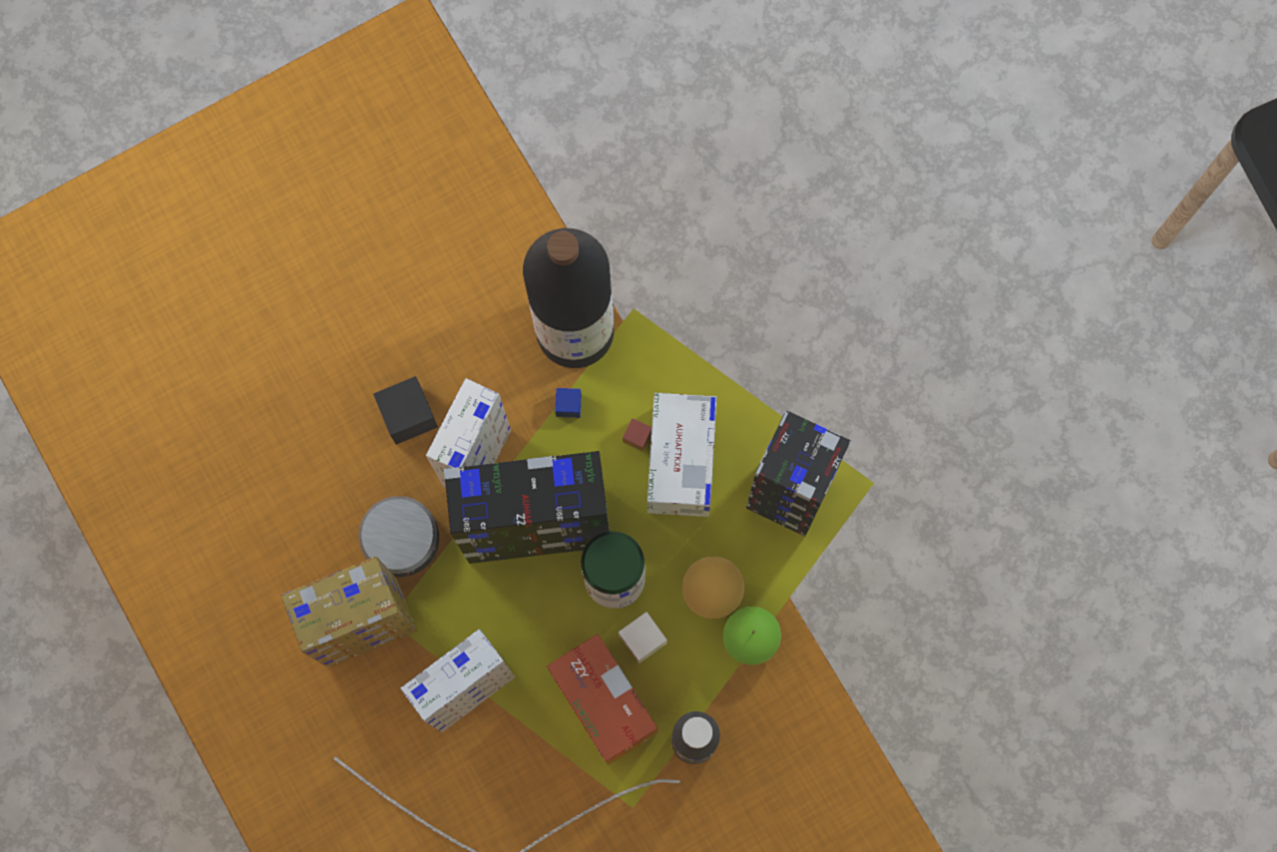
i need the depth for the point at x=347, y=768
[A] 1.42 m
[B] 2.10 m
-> [B] 2.10 m
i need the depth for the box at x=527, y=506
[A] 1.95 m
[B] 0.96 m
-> [A] 1.95 m
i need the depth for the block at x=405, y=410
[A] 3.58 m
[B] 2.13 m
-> [B] 2.13 m
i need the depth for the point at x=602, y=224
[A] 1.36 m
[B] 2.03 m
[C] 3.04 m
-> [C] 3.04 m
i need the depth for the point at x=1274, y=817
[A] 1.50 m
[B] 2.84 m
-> [B] 2.84 m
